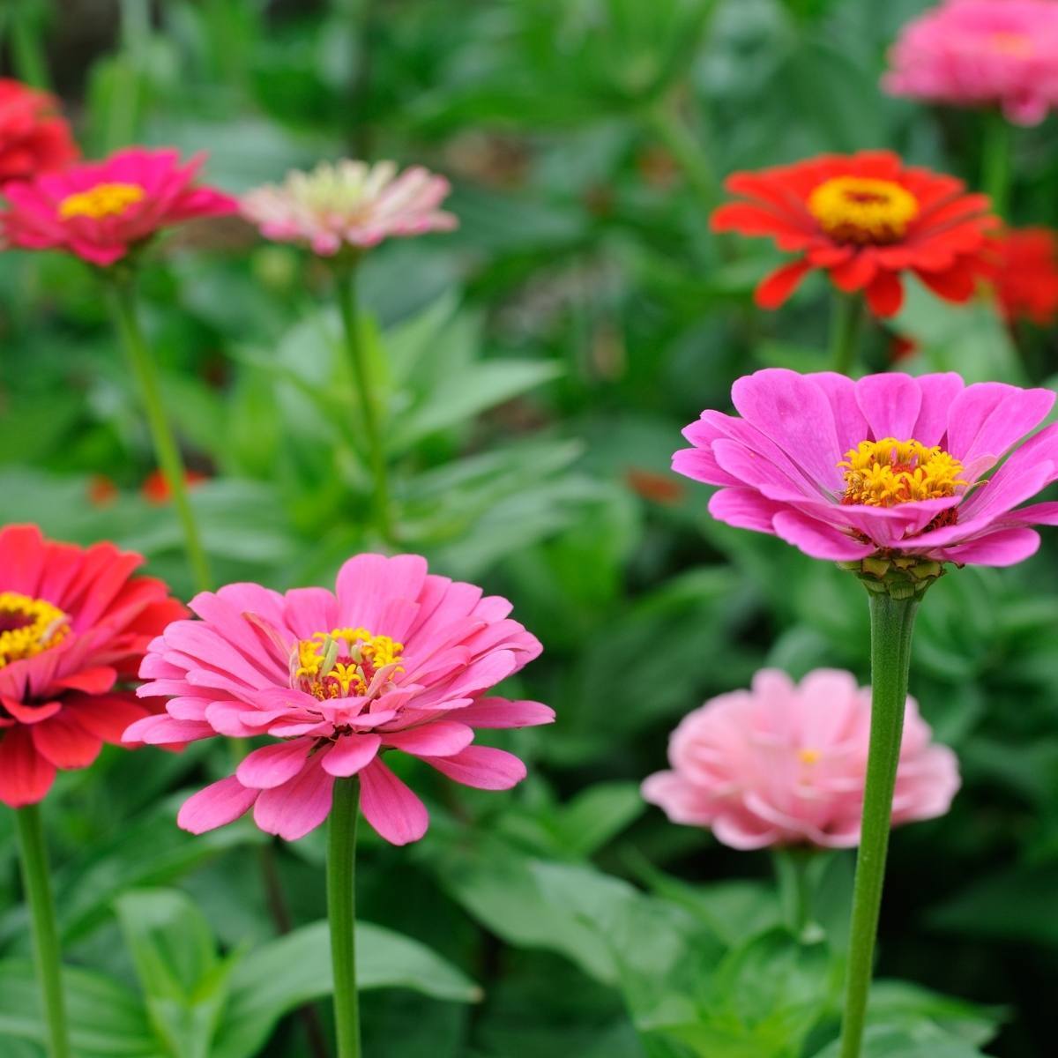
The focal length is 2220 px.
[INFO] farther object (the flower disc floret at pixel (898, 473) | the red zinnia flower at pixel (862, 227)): The red zinnia flower
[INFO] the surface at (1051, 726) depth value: 64.5 centimeters
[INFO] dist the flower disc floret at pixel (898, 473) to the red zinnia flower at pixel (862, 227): 14.7 centimeters
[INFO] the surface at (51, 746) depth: 42.6 centimeters
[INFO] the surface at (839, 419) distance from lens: 41.5 centimeters
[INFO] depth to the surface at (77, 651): 42.6 centimeters
